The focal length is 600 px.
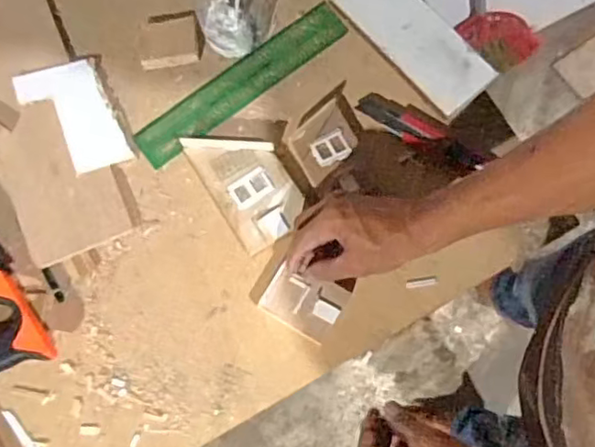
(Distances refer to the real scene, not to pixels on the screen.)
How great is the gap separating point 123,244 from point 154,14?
0.270 meters

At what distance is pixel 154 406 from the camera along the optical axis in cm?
57.2

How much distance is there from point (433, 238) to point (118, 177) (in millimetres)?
334

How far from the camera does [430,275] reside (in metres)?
0.595

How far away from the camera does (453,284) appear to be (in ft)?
1.950

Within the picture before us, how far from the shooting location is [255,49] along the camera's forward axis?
66.6 centimetres

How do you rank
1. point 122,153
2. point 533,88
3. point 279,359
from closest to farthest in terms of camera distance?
point 279,359 < point 122,153 < point 533,88

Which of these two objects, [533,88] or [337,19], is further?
[533,88]

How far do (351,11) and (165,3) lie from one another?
214 millimetres

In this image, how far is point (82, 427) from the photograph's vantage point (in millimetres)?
569

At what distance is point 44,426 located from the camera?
57.1cm

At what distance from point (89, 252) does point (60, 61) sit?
0.221 meters

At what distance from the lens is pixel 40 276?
611 millimetres

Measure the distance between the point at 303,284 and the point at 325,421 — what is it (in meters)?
0.850

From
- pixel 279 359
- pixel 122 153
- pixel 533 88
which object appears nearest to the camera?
pixel 279 359

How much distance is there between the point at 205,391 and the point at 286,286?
0.414 feet

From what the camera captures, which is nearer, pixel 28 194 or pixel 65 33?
pixel 28 194

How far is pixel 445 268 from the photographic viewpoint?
0.596 metres

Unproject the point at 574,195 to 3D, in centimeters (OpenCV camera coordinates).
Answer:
(19.3, -1.9, 41.8)

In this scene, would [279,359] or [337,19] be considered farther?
[337,19]

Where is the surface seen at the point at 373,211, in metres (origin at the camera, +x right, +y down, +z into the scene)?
(0.065, -0.010, 0.515)

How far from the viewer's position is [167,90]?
66.0 centimetres

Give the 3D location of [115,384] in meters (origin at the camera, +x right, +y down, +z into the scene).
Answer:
(-0.174, 0.154, 0.578)
